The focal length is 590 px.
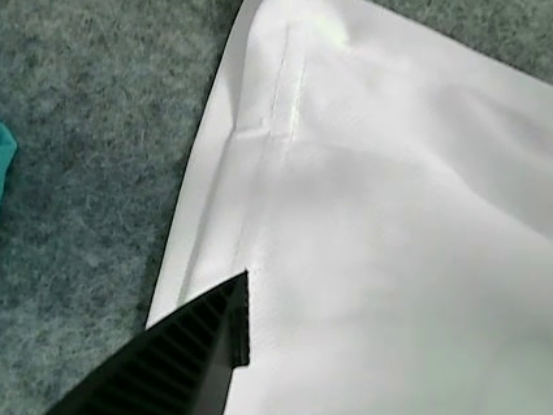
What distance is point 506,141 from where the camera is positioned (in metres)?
0.20

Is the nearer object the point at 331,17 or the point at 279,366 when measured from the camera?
the point at 279,366

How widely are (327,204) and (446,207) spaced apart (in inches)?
1.57

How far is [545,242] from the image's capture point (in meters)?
0.19

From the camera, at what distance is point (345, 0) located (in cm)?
19.8

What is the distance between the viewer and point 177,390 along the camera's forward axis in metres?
0.10

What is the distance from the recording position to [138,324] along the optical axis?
167mm

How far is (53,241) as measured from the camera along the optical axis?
0.17 metres

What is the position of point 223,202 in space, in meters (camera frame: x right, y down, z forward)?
(-0.016, -0.002, 0.178)

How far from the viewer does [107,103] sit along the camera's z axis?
0.18 m

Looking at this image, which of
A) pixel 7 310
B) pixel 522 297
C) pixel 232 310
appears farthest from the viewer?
pixel 522 297

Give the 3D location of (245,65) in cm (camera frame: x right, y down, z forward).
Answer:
(-1.0, -4.5, 18.4)

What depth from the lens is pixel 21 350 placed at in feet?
0.53

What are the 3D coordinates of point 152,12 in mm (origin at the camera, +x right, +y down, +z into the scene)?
(-39, -61, 186)

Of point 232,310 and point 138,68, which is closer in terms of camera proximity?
point 232,310

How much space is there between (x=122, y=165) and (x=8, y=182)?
32mm

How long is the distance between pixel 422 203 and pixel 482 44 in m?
0.06

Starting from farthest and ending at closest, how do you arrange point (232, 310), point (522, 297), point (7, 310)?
point (522, 297) → point (7, 310) → point (232, 310)

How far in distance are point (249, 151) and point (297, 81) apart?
1.10 inches

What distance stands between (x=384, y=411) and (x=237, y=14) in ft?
0.43

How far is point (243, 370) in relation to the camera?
0.556 feet

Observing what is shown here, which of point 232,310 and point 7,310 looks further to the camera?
point 7,310

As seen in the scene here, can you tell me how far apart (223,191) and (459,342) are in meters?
0.09
